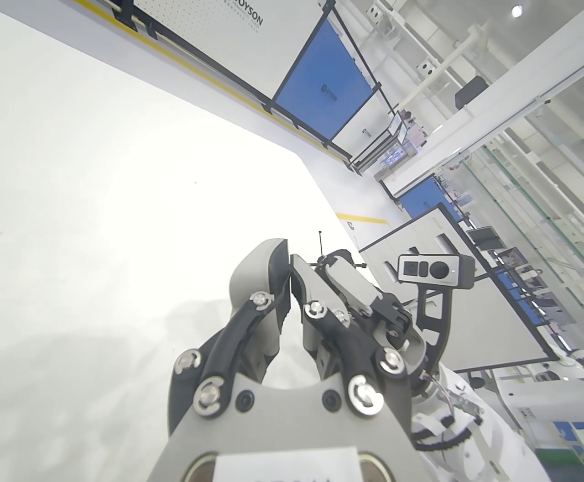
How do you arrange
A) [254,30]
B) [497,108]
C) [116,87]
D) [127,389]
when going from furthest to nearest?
1. [497,108]
2. [254,30]
3. [116,87]
4. [127,389]

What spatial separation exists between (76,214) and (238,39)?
2116mm

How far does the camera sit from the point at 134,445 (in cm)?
14.6

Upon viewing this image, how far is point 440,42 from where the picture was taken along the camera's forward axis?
11.288 ft

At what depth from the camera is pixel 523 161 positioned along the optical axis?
3274 mm

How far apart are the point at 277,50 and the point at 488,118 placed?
119.67 inches

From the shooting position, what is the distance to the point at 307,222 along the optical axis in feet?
1.574

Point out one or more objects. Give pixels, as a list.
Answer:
- zip tie (320, 242)

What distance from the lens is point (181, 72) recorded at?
1.443 meters

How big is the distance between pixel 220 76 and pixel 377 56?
357.9 centimetres

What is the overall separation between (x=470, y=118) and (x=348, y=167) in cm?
179.5

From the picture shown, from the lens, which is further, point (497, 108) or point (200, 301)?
point (497, 108)

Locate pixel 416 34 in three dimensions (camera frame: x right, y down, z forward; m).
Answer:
(2.240, -3.901, 3.492)

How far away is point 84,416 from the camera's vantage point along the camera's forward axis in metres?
0.138

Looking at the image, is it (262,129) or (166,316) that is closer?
(166,316)

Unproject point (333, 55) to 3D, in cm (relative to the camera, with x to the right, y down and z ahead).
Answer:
(40.9, -185.8, 187.7)

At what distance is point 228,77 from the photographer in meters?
1.769

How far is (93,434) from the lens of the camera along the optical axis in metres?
0.137
